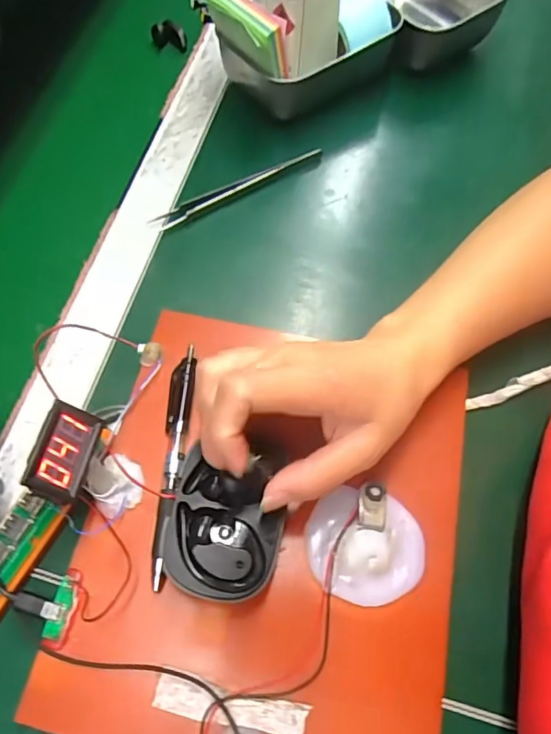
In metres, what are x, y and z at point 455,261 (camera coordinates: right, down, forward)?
(0.110, -0.063, 0.351)

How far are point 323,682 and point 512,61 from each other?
55.8cm

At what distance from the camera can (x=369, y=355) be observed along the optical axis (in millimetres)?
280

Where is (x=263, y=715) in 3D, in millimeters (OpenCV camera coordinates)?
(-6, 171, 243)

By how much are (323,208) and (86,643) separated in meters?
0.34

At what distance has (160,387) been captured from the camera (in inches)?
13.00

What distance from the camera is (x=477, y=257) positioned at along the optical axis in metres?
0.34

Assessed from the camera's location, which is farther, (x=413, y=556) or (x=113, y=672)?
(x=413, y=556)

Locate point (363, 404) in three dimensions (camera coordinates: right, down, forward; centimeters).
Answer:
(4.1, 1.9, 25.7)

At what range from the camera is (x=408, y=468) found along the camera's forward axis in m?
0.33

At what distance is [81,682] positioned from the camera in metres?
0.24

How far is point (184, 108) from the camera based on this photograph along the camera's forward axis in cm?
47.6

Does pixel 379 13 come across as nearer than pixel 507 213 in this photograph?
No

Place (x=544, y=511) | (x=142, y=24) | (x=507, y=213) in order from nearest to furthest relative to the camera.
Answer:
(x=544, y=511) → (x=507, y=213) → (x=142, y=24)

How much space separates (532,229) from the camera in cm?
34.7

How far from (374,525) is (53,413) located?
0.18 metres

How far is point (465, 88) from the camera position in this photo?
0.52 metres

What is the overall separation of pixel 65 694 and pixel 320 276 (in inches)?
12.05

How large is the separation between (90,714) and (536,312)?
0.34 m

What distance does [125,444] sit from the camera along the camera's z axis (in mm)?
309

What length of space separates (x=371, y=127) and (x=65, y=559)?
0.42 meters

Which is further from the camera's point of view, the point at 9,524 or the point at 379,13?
the point at 379,13

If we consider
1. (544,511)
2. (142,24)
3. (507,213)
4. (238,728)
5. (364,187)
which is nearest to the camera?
(238,728)
